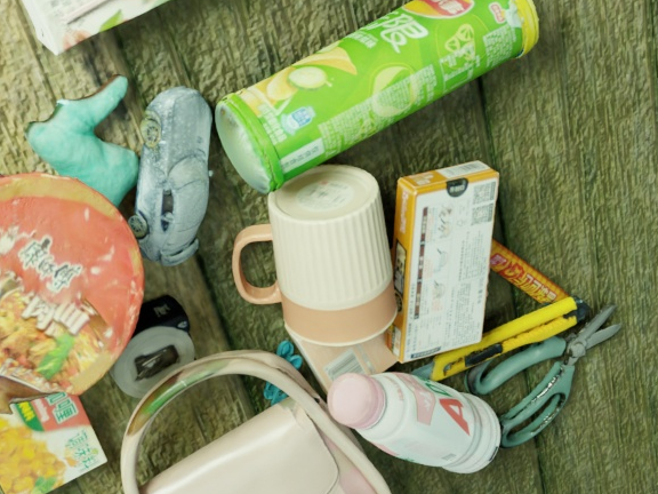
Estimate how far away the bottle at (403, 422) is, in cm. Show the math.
Edge pixels: (328, 393), (500, 445)
True span across the line of sight ~ 14.5 cm
Span in the image = sqrt((500 - 328)**2 + (445 - 393)**2) = 180 px
Focal length ~ 1050 px
Distance from the camera = focal length * true span / span in the image = 1050 * 14.5 / 180 = 84.6 cm
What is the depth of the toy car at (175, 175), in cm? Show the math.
Edge pixels: (184, 86), (161, 265)
True span across the line of sight ~ 11.9 cm
Span in the image = sqrt((184 - 161)**2 + (265 - 86)**2) = 180 px
Distance from the camera = focal length * true span / span in the image = 1050 * 11.9 / 180 = 69.4 cm
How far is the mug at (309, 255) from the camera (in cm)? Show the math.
Edge pixels: (323, 165), (323, 346)
True span across the line of sight ~ 13.0 cm
Span in the image = 346 - 165 = 181 px
Distance from the camera = focal length * true span / span in the image = 1050 * 13.0 / 181 = 75.4 cm
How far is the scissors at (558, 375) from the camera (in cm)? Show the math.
Edge pixels: (474, 393), (621, 324)
True span across the line of sight ~ 14.6 cm
Span in the image = sqrt((621 - 474)**2 + (393 - 324)**2) = 162 px
Distance from the camera = focal length * true span / span in the image = 1050 * 14.6 / 162 = 94.6 cm
